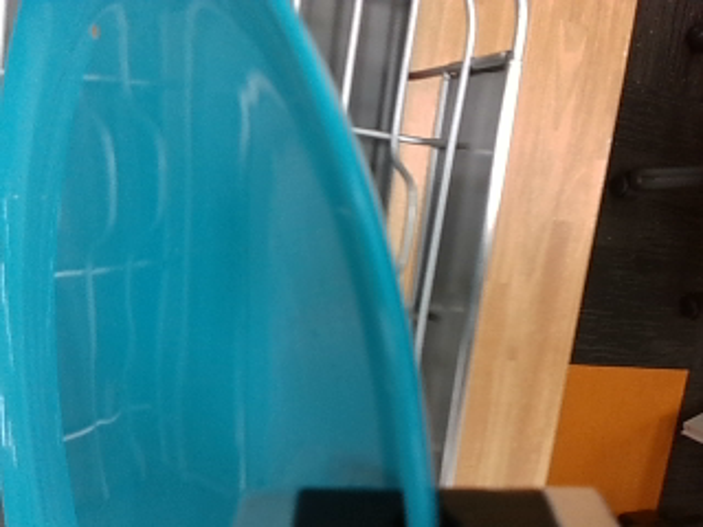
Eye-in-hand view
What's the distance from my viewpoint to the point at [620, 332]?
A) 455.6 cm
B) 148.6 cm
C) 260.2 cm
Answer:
B)
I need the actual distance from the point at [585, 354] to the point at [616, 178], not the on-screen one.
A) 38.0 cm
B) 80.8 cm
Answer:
A)
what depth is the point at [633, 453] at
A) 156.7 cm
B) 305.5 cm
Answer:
A)
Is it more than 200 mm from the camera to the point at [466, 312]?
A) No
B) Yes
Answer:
B)
